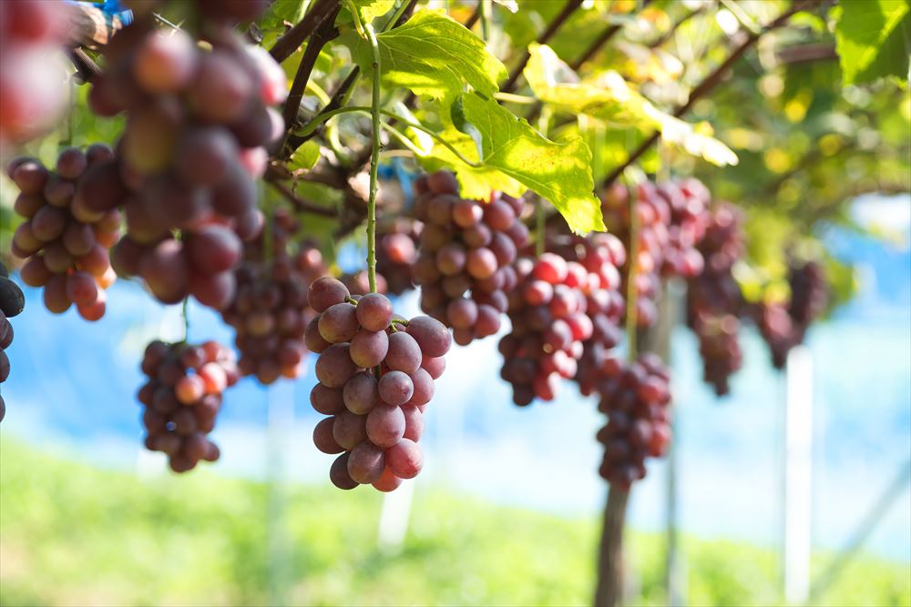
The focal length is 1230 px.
Query: The bunch of ripe grapes at 186,155 or point 601,48: which one is farther away from the camera?
Result: point 601,48
Query: Tell me how far it is between the shaded leaf at 523,162 and the vine stem at 373,153. No need to be exact. Spell it out.
Result: fourteen centimetres
Query: Nearer to camera: point 107,180, or point 658,400?
Result: point 107,180
Query: Let me check the distance from point 170,65 to the bunch of ripe grapes at 186,155. No need to be exact. Spell it out.
Result: three centimetres
Query: depth of the shaded leaf at 523,162
No need to be exact. Spell it out.
Result: seventy-two centimetres
